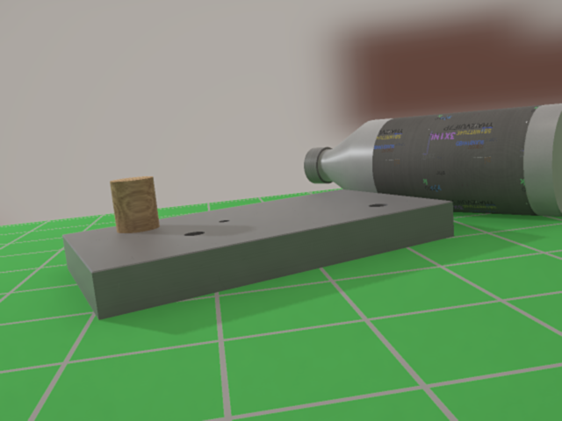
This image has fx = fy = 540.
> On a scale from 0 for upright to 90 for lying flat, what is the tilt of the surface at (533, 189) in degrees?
23
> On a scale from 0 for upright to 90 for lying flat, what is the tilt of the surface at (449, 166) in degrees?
3
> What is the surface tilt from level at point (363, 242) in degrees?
90
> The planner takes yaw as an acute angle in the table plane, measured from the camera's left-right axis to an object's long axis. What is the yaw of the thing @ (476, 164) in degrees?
43
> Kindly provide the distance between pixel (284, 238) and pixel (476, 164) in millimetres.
142
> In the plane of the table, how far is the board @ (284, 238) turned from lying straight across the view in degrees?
28
